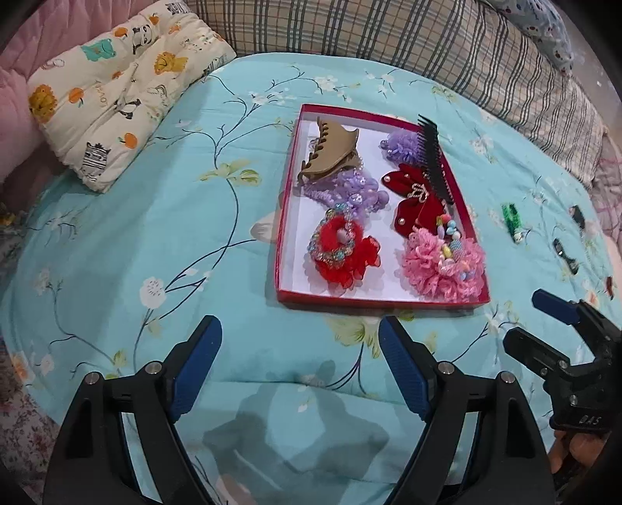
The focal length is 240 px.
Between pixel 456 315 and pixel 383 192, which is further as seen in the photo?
pixel 383 192

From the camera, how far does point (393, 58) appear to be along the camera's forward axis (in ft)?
1.195

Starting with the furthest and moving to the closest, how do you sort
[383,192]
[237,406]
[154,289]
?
[383,192] > [154,289] > [237,406]

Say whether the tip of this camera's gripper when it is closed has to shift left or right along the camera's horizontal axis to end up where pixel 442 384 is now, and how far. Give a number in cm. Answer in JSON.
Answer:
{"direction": "right", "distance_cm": 4.9}

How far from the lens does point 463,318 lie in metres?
0.194

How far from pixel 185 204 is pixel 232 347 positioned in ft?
0.529

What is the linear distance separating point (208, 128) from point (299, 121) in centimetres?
13.6

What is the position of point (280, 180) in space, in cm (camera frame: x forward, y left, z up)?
(26.6, 2.2, 8.5)

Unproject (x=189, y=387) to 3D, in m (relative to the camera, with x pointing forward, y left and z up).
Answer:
(0.073, 0.041, -0.050)

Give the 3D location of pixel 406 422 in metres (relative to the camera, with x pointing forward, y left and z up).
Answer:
(0.145, -0.086, -0.136)

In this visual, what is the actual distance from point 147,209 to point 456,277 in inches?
13.11

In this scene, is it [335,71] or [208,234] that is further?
[335,71]

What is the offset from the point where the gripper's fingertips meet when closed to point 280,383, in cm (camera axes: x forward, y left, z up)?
(3.1, 1.4, -6.2)

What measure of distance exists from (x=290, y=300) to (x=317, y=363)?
0.181 feet

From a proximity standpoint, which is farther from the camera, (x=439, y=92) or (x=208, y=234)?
(x=439, y=92)

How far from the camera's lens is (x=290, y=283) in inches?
8.21

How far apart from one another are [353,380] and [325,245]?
113 millimetres

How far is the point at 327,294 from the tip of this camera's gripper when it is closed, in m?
0.080

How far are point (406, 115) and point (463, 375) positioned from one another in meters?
0.425

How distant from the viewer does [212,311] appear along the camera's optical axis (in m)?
0.189

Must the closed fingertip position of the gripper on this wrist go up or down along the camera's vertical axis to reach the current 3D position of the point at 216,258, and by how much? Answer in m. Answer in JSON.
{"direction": "up", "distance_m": 0.031}

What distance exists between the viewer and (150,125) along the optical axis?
11.55 inches

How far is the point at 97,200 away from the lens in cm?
24.0

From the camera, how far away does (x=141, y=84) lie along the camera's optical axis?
0.271m

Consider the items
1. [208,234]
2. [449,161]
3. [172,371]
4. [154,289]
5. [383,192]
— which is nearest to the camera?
[172,371]

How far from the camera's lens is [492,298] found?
0.208m

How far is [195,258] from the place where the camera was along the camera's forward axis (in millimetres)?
212
